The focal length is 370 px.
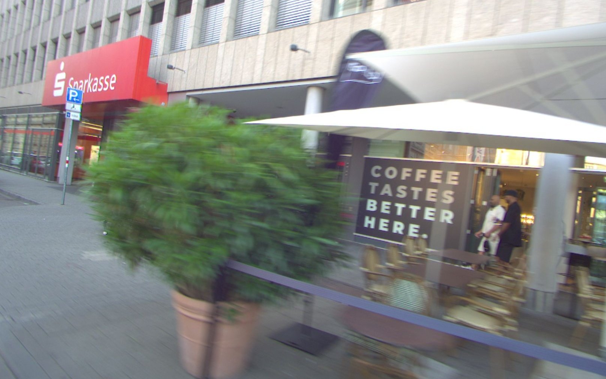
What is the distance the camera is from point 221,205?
2187 mm

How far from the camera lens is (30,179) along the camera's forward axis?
770 inches

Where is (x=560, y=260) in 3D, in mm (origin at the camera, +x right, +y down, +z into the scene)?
(4063, 1082, 5935)

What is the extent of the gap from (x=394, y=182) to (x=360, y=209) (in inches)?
52.2

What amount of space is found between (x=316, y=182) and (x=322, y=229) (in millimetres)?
321

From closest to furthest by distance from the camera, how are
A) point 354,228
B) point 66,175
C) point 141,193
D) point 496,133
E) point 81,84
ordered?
point 496,133 → point 141,193 → point 354,228 → point 81,84 → point 66,175

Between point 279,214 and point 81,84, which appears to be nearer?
point 279,214

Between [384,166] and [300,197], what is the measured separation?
29.5ft

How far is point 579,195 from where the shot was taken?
35.5 ft

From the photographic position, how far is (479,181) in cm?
960

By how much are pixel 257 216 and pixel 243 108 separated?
10.8 metres

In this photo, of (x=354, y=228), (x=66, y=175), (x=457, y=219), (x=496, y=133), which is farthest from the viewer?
(x=66, y=175)

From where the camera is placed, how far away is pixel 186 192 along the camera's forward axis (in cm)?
214

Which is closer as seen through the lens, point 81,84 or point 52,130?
point 81,84

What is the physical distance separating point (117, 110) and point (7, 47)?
60.8ft

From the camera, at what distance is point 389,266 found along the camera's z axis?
26.4 feet

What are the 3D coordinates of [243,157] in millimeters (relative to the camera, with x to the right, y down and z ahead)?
(-395, -203, 2427)

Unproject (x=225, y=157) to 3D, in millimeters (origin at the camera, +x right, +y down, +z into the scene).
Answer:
(-491, -191, 2320)

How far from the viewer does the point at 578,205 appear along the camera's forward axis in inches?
425

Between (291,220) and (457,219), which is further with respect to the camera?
(457,219)

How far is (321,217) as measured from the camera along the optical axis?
2.77m

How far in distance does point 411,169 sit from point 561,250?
496 centimetres

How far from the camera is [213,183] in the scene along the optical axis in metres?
2.23
